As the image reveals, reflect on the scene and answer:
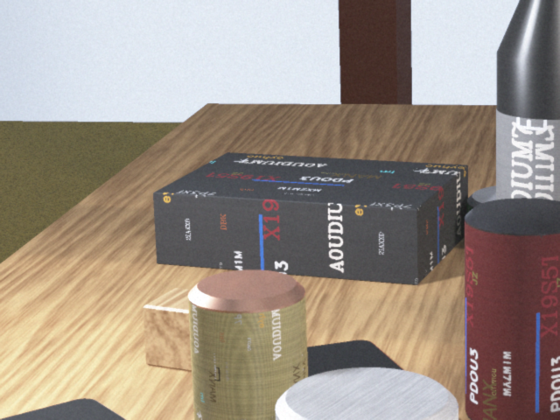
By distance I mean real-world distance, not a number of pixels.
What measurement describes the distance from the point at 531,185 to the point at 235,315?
0.346 meters

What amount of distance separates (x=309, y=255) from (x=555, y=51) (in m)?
0.289

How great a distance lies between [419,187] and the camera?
1180 millimetres

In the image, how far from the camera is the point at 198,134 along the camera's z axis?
5.522ft

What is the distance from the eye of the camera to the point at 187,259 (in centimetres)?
119.8

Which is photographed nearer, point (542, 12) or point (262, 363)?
point (262, 363)

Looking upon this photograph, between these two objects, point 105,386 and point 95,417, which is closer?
point 95,417

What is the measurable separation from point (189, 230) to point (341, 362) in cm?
26.7

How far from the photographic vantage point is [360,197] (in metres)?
1.158

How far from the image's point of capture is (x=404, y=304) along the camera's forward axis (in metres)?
1.093

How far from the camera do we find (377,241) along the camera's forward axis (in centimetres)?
113.6

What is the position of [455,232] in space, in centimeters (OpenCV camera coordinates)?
(13.8, 1.8, 122.4)

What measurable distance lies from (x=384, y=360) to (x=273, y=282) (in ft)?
0.899

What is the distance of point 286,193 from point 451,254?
0.141 metres

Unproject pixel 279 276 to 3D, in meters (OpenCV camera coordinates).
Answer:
(0.000, 0.031, 0.710)

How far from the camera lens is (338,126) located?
1.699 m

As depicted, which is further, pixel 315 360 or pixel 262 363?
pixel 315 360

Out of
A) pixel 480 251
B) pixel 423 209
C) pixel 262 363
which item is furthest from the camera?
pixel 423 209

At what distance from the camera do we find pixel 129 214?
135.9 centimetres

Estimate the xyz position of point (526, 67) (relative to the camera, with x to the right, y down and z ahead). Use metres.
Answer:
(0.151, -0.087, 0.953)

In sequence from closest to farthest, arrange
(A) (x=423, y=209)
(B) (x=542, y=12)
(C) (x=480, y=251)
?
(C) (x=480, y=251)
(B) (x=542, y=12)
(A) (x=423, y=209)

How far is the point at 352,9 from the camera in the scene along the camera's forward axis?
137.39 inches

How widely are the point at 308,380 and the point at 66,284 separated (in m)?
0.543
